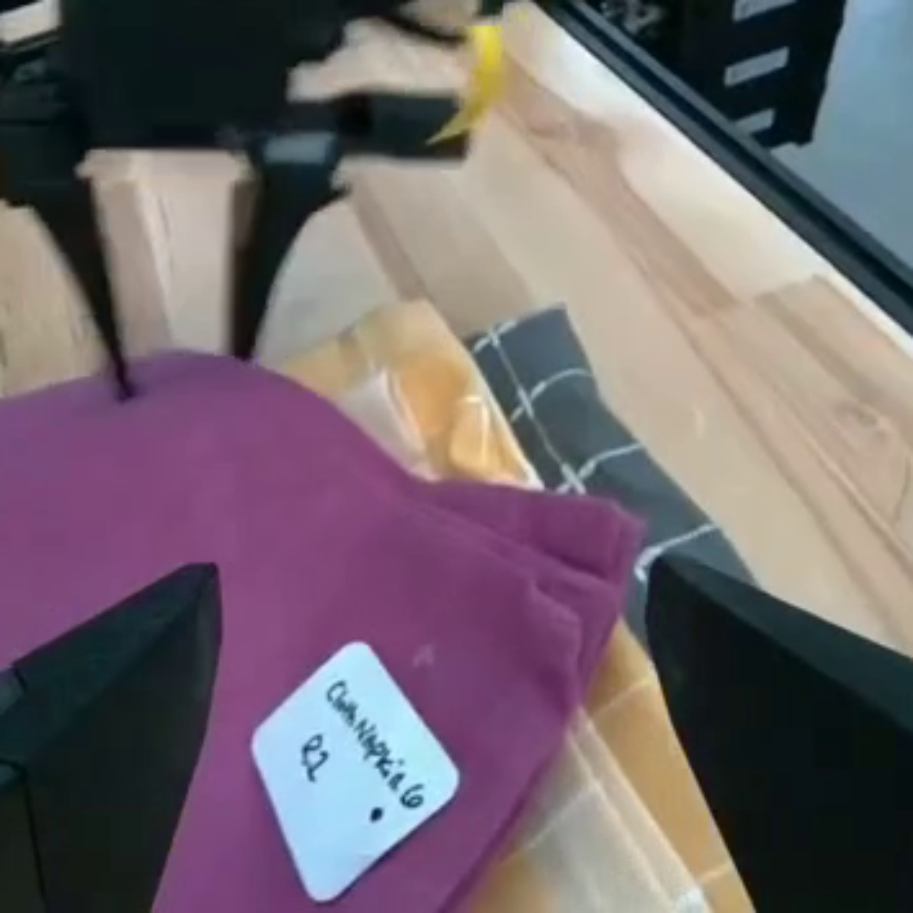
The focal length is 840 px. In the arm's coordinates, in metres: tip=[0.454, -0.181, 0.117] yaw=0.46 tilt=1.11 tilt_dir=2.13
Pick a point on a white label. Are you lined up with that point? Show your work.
White label: pixel (357, 756)
Spot straight below the gripper: (497, 846)
Offset right in the image ≈ -0.030 m
Offset up in the image ≈ 0.022 m
Image right, in the arm's axes = (cos(yaw), sin(yaw)) = (cos(0.46), sin(0.46)) = (0.896, 0.444)
Image up, in the arm's axes = (-sin(yaw), cos(yaw)) = (-0.444, 0.896)
Move = offset right × image right + offset up × image up = -0.030 × (0.896, 0.444) + 0.022 × (-0.444, 0.896) = (-0.037, 0.006) m
New position = tip + move = (0.454, -0.181) + (-0.037, 0.006) = (0.417, -0.175) m
Length of the move = √((-0.037)² + 0.006²) = 0.037 m
Lined up (within 0.02 m)? 0.037 ≥ 0.02, so no
